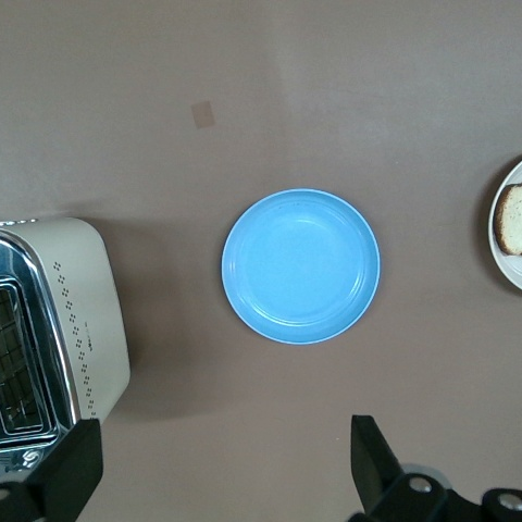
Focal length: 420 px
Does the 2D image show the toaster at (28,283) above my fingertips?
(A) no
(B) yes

B

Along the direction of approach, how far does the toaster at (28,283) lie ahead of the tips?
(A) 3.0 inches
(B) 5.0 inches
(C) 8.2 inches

C

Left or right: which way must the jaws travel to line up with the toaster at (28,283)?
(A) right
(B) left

B

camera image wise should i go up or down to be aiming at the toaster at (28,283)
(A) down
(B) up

B

